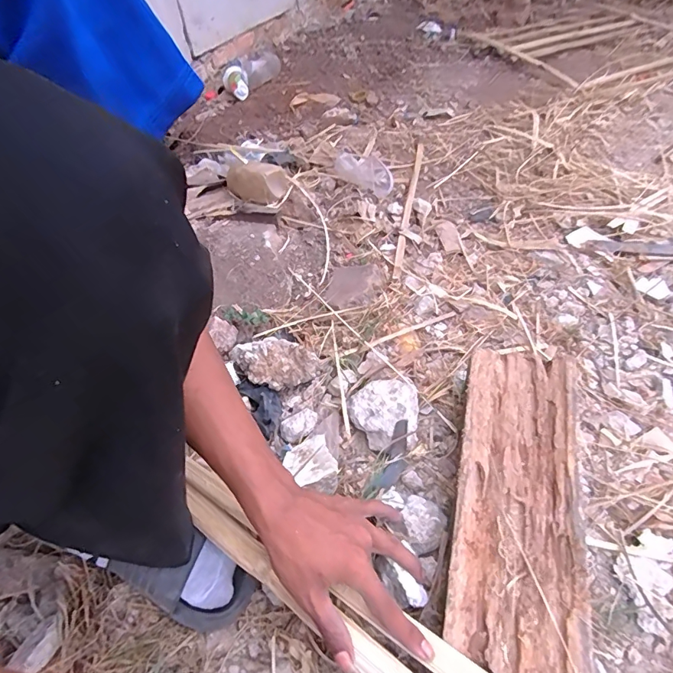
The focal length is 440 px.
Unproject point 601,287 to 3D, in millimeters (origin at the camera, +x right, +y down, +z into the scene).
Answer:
(413, -76, 679)

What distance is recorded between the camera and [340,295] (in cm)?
67.3

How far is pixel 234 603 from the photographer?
16.00 inches

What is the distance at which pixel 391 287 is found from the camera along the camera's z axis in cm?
68.3

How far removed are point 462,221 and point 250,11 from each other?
1206 mm

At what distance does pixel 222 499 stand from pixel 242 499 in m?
0.087

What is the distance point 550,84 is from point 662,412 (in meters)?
1.123

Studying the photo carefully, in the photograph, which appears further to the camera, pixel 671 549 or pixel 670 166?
pixel 670 166

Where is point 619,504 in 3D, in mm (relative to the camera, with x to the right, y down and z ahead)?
(299, 178, 461)

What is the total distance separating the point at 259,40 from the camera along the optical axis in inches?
60.61

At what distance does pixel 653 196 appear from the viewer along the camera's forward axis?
30.69 inches

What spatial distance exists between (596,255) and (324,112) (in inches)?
32.02

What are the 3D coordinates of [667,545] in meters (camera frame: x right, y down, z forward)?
(0.326, 0.206, 0.430)

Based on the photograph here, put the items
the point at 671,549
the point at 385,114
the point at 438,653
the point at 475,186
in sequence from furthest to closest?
the point at 385,114 → the point at 475,186 → the point at 671,549 → the point at 438,653

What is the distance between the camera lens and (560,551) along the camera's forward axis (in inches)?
14.93

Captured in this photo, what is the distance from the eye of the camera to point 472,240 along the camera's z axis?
0.783m

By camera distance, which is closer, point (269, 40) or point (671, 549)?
point (671, 549)

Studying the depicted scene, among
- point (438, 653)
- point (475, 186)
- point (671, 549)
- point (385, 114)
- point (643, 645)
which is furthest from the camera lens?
point (385, 114)

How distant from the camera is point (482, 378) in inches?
19.18

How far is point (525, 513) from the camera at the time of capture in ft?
1.314

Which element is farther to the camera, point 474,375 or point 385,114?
point 385,114

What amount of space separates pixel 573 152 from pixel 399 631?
96.2cm

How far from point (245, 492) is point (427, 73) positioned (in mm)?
1456
